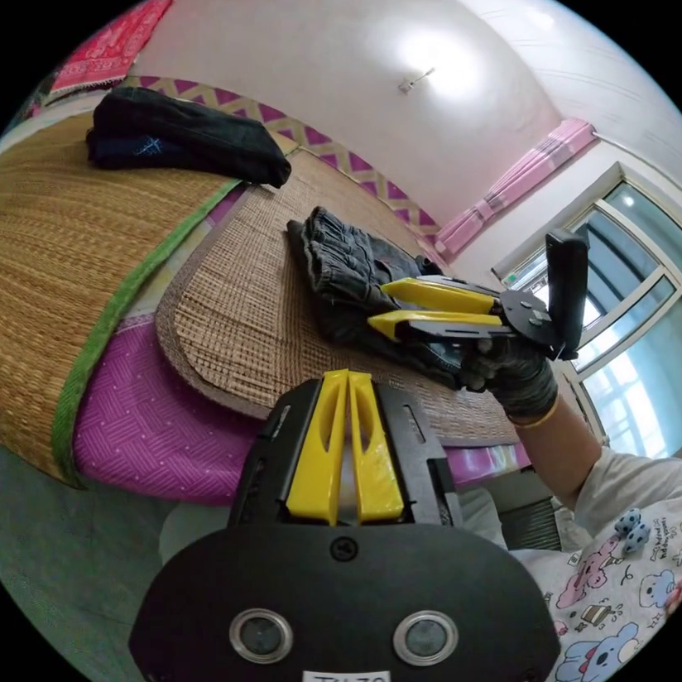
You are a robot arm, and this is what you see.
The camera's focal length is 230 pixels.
(1) What is the true 3D distance from point <195, 401> to point <500, 204> (cm)? Leave out the unit.
Solution: 218.1
(2) I'd like the distance from the camera to point <500, 204>. (Unit: cm) Leave out the unit.
Solution: 141.7
(3) So how far away from us is point <518, 519> in this picture (cm)? Leave out the unit.
Solution: 74.0
(4) does point <300, 272> exceed 60 cm in distance from the camera
Solution: no
